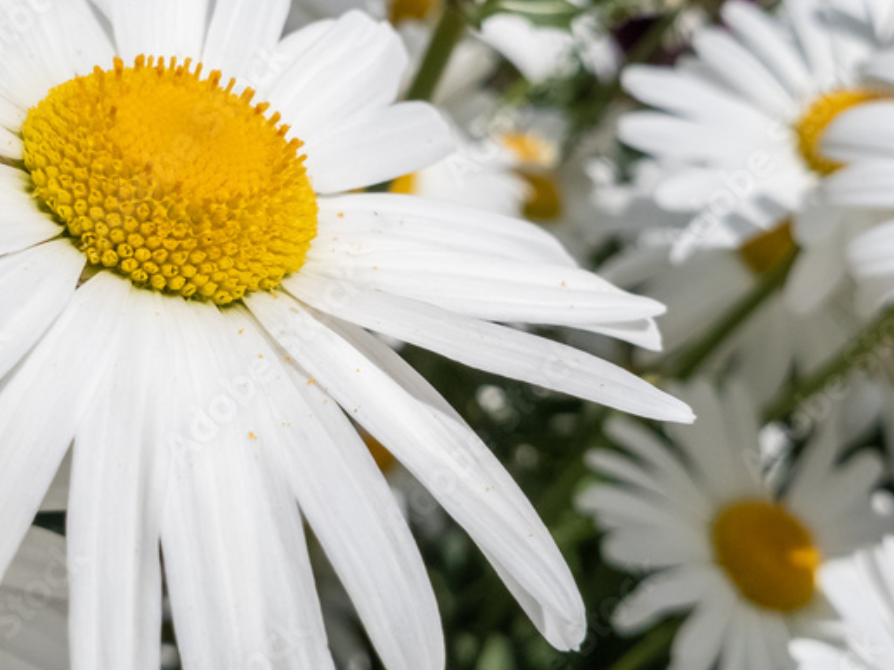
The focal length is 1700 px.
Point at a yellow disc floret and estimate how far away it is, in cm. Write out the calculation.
Pixel: (174, 180)
Endpoints: (32, 111), (309, 243)
Apparent size = sqrt((309 - 32)**2 + (243 - 111)**2) = 307 px
Actual size ~ 2.0 cm
Distance = focal length * actual size / apparent size = 1700 * 2.0 / 307 = 11.1 cm
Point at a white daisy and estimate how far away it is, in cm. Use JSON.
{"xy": [120, 291], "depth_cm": 10.8}
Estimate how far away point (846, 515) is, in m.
0.18
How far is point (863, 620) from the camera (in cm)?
15.3
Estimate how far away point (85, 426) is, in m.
0.10
